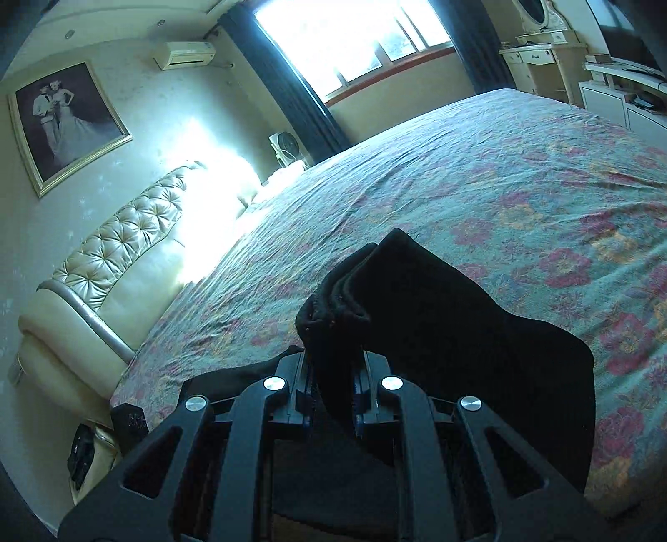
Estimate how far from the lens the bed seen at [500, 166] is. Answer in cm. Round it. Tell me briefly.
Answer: Maybe 46 centimetres.
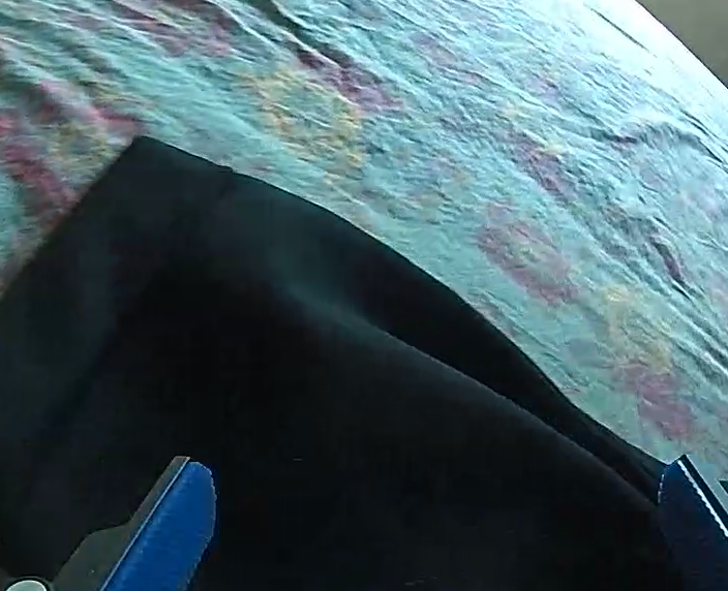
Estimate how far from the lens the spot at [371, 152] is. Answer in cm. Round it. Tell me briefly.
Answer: Maybe 30 centimetres.
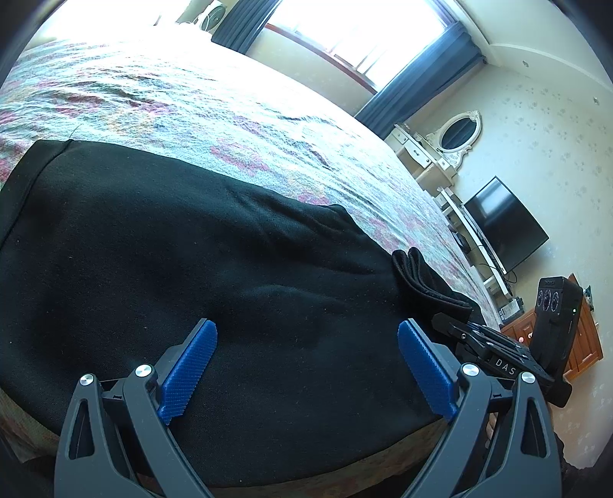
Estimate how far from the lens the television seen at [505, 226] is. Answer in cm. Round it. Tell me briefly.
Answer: Maybe 148 centimetres.
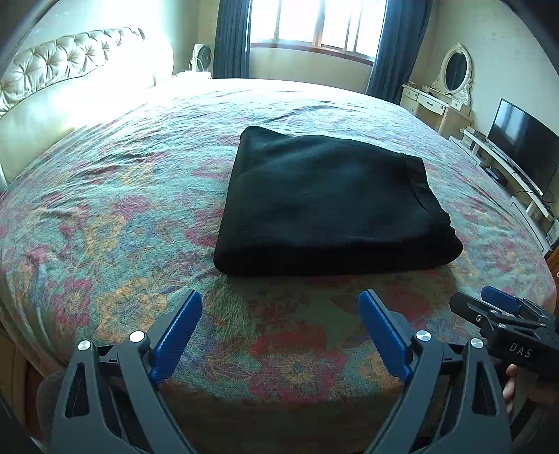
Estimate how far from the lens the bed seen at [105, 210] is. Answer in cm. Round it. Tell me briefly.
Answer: Maybe 24 centimetres.
